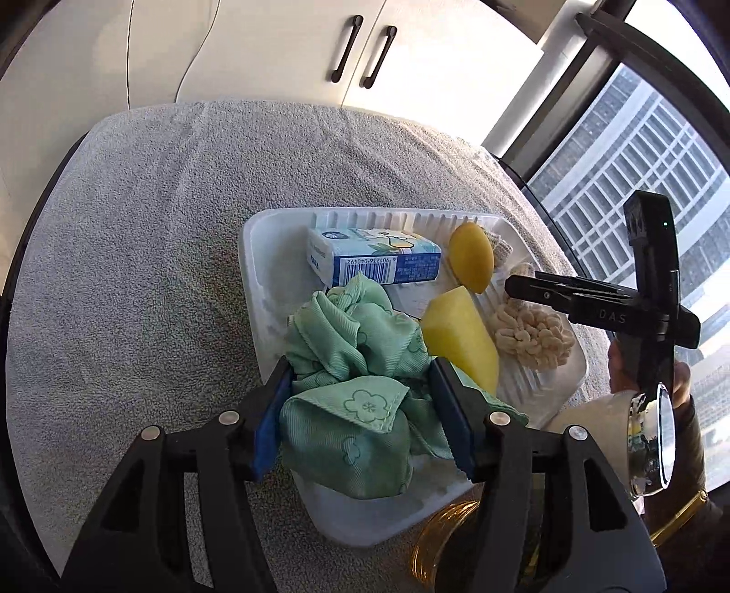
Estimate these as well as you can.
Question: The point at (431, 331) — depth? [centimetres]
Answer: approx. 14.8 centimetres

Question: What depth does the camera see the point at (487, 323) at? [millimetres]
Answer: approx. 222 millimetres

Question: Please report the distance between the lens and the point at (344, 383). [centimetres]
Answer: approx. 8.9 centimetres

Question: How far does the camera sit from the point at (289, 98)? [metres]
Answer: approx. 0.378 metres

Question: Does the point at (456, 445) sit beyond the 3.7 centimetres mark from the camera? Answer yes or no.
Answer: yes

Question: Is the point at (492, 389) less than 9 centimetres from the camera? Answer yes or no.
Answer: no

